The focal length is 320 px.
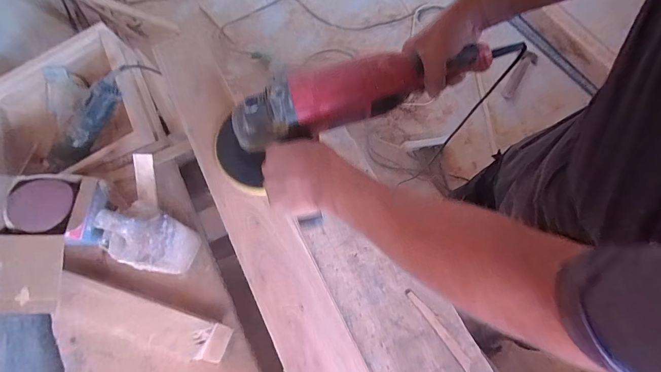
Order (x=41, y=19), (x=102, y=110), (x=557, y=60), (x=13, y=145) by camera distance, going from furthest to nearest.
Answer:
(x=557, y=60) > (x=41, y=19) > (x=13, y=145) > (x=102, y=110)

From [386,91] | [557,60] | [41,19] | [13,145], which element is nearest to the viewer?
[386,91]

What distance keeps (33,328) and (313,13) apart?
176.8cm

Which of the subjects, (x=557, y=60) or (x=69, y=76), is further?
(x=557, y=60)

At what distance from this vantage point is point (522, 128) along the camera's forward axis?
159.3 centimetres

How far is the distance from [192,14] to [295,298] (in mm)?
1826

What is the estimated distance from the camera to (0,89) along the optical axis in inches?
31.62

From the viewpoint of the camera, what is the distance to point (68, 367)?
581mm

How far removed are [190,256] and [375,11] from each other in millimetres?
1701

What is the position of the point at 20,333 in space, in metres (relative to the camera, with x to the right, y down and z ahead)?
(-0.600, 0.285, 0.626)

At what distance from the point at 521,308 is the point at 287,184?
0.257m

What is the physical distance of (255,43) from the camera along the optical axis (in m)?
1.717

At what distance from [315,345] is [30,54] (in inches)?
57.46

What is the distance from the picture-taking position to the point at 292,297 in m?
0.461

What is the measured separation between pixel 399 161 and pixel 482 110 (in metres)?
0.443

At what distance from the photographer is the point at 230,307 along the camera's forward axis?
61.3 cm

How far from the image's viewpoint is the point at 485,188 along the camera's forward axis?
24.56 inches

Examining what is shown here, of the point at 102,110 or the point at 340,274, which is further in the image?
the point at 102,110

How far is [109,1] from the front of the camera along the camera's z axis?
1.403m

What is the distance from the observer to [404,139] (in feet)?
5.056

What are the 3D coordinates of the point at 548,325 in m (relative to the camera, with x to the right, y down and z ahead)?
(0.135, 0.087, 0.202)

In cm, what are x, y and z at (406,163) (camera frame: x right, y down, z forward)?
(35.7, -10.6, 151.8)
